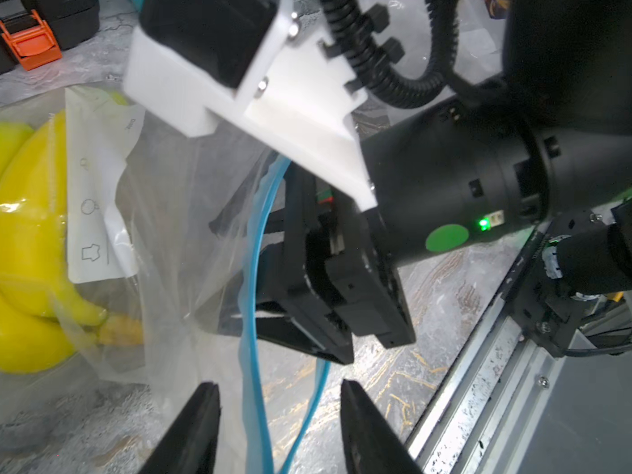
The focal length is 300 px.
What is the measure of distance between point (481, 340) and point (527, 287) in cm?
8.5

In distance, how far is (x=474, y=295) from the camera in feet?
1.135

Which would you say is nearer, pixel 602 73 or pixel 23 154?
pixel 602 73

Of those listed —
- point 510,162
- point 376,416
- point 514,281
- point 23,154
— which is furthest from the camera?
point 514,281

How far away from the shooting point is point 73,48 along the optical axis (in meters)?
0.277

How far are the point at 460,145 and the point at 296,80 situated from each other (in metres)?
0.068

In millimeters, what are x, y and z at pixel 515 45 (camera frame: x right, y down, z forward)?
(65, -60, 107)

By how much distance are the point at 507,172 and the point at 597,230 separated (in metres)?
0.318

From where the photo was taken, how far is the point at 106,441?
20.3 centimetres

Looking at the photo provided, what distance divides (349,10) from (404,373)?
0.283m

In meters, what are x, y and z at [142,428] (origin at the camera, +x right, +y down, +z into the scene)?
(-0.129, 0.133, 0.212)

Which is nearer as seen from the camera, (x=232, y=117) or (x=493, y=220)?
(x=232, y=117)

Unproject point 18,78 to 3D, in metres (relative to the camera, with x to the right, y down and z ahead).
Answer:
(-0.283, -0.141, 0.251)

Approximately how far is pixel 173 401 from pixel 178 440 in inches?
7.46

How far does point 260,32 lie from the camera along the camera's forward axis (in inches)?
3.35

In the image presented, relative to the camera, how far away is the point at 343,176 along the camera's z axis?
0.114 meters

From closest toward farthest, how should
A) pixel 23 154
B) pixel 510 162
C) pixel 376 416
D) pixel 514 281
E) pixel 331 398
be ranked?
pixel 376 416
pixel 510 162
pixel 23 154
pixel 331 398
pixel 514 281

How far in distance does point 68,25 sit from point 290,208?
0.306 meters

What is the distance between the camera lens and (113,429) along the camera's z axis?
0.676 ft

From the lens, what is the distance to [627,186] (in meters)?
0.123

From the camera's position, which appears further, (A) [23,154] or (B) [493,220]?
(A) [23,154]

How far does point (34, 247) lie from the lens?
157 mm

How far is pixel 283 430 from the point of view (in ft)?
0.802
